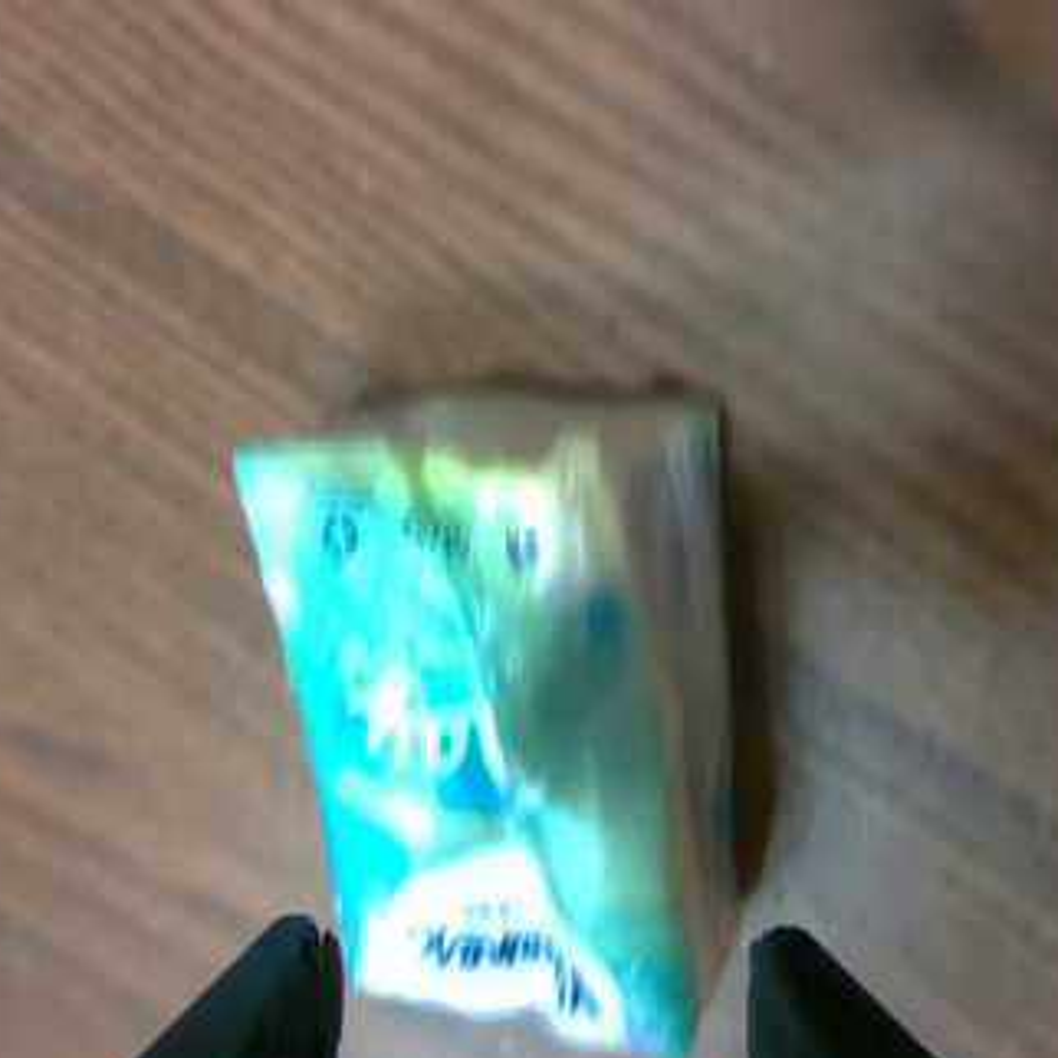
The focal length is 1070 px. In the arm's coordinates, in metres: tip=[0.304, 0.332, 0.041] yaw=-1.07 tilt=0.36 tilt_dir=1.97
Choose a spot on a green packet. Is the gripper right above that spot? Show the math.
Green packet: at (487, 537)
Spot straight below the gripper: (632, 855)
Error right in the image ≈ -0.015 m
Error up in the image ≈ 0.033 m
Image right, in the arm's axes = (cos(yaw), sin(yaw)) = (cos(-1.07), sin(-1.07)) = (0.480, -0.877)
Image up, in the arm's axes = (-sin(yaw), cos(yaw)) = (0.877, 0.480)
Move = error right * image right + error up * image up = -0.015 * (0.480, -0.877) + 0.033 * (0.877, 0.480) = (0.022, 0.029) m
Target = tip + move = (0.304, 0.332) + (0.022, 0.029) = (0.326, 0.361) m
Distance to move = sqrt(0.022^2 + 0.029^2) = 0.036 m
Lined up (within 0.02 m)? 0.036 >= 0.02, so no
